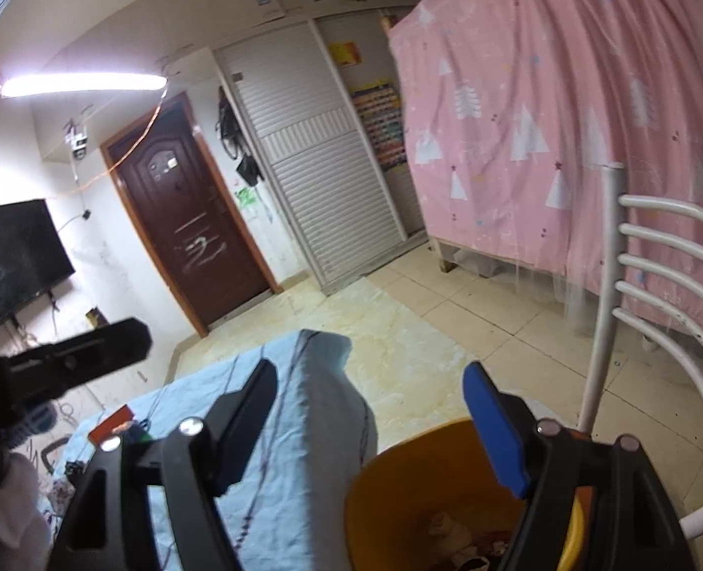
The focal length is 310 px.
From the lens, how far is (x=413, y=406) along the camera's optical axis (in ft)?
3.704

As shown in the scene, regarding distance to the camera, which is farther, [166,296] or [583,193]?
[166,296]

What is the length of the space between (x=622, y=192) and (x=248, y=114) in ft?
6.854

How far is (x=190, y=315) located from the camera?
8.376ft

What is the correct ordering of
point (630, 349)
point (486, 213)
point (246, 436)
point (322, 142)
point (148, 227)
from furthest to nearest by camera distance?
1. point (148, 227)
2. point (322, 142)
3. point (486, 213)
4. point (630, 349)
5. point (246, 436)

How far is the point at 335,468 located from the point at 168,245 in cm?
274.3

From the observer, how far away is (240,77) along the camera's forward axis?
1641 millimetres

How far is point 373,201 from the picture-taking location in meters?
2.219

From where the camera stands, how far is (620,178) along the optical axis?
22.1 centimetres

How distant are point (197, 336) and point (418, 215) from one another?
2272 millimetres

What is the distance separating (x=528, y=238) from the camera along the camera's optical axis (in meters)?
1.105

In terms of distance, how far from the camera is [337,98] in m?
1.905

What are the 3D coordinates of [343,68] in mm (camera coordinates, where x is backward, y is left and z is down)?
(-1875, 86, -1617)

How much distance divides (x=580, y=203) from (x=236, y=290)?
105.33 inches

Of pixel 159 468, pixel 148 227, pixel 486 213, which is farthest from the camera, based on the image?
pixel 148 227

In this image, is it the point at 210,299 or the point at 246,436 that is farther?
the point at 210,299

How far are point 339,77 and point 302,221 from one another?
1.104m

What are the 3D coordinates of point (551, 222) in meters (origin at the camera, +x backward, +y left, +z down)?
(-0.954, -0.742, -0.239)

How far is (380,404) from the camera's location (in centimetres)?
120.8

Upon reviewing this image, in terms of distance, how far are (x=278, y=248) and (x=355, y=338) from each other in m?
1.362

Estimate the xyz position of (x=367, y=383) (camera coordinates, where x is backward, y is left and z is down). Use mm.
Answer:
(-1348, -71, 445)

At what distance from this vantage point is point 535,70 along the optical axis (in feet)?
2.476

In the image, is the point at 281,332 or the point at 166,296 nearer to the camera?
the point at 281,332
